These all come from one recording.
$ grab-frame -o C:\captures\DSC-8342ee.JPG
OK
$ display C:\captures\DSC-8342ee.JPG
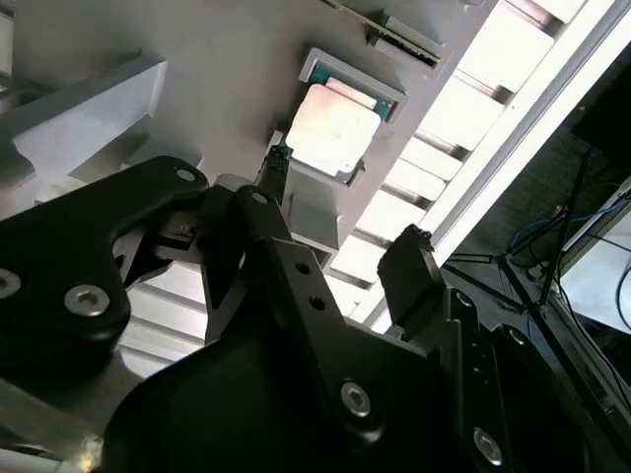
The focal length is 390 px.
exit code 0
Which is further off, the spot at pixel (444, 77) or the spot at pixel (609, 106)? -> The spot at pixel (609, 106).
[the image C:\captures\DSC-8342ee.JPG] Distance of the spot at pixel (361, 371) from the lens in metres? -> Around 0.069 m.
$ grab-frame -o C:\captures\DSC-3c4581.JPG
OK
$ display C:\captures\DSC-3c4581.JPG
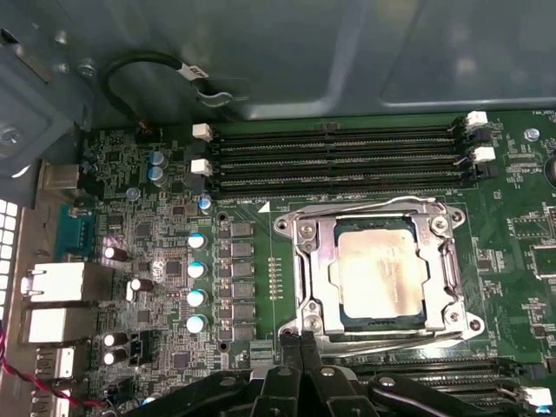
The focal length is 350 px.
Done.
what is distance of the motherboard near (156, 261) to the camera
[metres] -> Around 0.182 m.
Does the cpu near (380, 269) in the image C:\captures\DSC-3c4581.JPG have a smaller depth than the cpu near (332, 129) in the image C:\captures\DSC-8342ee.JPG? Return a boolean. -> True
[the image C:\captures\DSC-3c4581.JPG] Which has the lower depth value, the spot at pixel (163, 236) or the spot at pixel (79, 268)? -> The spot at pixel (79, 268).
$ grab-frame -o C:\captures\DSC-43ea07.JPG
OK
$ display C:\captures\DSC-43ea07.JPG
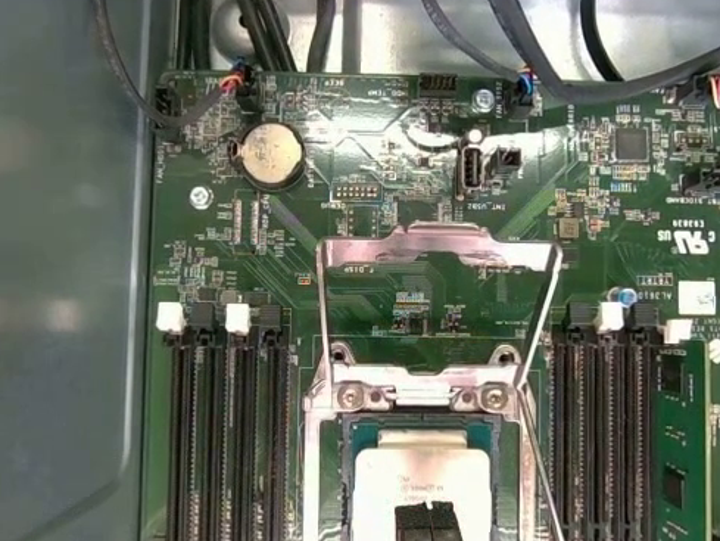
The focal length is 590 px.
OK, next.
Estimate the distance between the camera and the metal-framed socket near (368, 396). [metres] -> Around 0.186 m.
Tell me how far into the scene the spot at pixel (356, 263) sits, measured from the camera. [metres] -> Around 0.196 m.
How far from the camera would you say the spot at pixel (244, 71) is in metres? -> Around 0.184 m.
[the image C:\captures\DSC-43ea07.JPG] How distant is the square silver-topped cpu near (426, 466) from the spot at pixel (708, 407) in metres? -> Around 0.084 m.
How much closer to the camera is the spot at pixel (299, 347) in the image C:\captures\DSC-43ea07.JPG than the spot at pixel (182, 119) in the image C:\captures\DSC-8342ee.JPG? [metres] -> 0.034 m.
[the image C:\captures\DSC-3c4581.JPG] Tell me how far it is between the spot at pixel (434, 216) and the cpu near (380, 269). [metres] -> Around 0.042 m.
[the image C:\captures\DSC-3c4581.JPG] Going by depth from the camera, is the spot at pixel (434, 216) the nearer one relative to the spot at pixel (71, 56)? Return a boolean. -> False
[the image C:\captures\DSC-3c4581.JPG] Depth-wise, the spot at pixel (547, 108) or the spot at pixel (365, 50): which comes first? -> The spot at pixel (365, 50).
